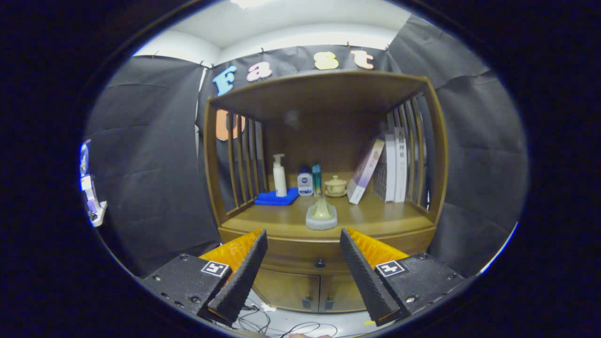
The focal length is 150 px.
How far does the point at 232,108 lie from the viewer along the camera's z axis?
38.4 centimetres

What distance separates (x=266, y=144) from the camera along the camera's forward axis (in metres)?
0.642

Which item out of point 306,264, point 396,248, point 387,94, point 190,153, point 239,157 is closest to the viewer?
point 396,248

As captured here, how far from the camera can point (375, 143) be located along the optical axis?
41.9 cm

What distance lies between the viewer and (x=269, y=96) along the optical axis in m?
0.340

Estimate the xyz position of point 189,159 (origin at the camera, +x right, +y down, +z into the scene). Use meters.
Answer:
(-0.879, -0.106, 0.905)

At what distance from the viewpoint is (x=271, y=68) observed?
3.144 ft

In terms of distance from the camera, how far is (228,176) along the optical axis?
102.5 centimetres

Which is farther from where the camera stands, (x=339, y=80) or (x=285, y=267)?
(x=285, y=267)

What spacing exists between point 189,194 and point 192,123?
65.0 centimetres

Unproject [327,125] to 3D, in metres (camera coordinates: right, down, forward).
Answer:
(0.094, -0.215, 0.583)

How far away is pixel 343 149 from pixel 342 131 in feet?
0.267

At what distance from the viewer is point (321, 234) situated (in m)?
0.303

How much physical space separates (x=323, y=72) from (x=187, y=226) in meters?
1.326

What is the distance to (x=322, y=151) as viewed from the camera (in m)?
0.607

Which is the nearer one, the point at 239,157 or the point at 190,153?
the point at 239,157

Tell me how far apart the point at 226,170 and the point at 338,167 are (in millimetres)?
829
